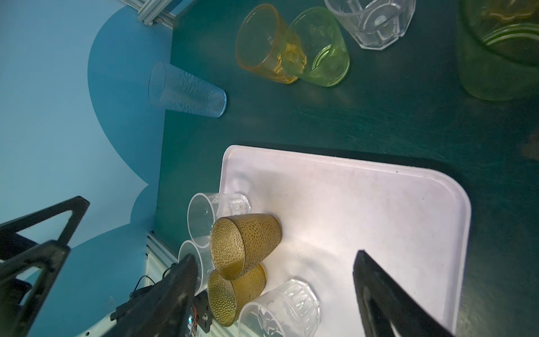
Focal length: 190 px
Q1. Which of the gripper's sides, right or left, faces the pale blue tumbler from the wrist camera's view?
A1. left

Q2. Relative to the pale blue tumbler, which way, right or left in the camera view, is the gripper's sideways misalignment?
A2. right

